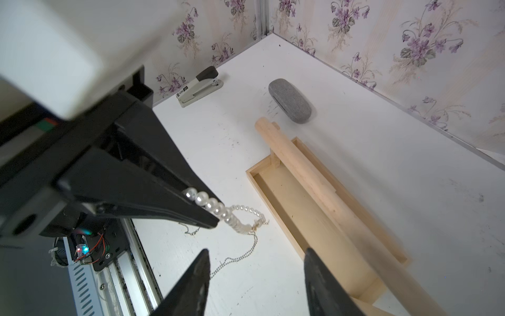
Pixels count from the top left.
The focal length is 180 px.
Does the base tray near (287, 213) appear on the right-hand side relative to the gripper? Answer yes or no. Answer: Yes.
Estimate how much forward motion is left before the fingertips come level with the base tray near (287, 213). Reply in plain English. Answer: About 234 mm along the axis.
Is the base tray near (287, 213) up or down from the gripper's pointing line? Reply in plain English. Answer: Shift down.
